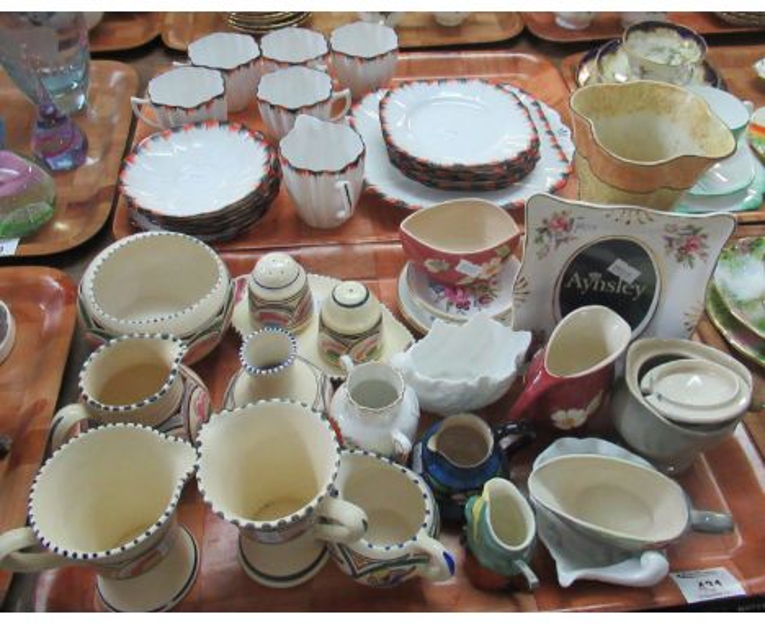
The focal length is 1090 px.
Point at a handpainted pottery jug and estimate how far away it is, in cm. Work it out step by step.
Location: (277, 487)
Endpoints: (246, 405), (311, 577)
Span in the image = √((311 - 246)² + (577 - 405)²) = 184 px
Physical span ≈ 14.5 cm
Distance = focal length × physical span / span in the image = 1090 × 14.5 / 184 = 85.9 cm
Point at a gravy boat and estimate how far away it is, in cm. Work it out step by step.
Location: (620, 502)
Endpoints: (528, 479), (731, 530)
Span in the image = √((731 - 528)² + (530 - 479)²) = 209 px
Physical span ≈ 17.0 cm
Distance = focal length × physical span / span in the image = 1090 × 17.0 / 209 = 88.7 cm
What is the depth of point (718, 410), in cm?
85.6
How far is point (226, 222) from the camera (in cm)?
112.2
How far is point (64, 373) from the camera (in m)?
1.04
